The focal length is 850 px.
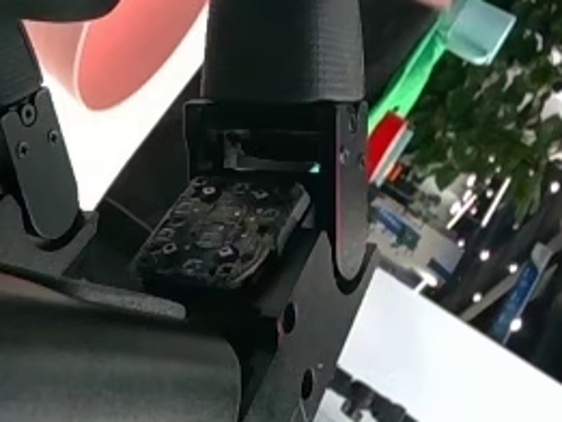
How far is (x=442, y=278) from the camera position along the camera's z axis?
229.43 inches

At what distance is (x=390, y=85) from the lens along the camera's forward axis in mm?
1087

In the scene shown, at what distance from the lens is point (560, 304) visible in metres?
5.559

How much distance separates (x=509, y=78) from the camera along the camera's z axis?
3803 mm

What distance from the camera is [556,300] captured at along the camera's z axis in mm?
5566

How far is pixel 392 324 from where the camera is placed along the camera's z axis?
2.251m

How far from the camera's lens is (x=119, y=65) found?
385mm

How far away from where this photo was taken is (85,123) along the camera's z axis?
21.07 inches
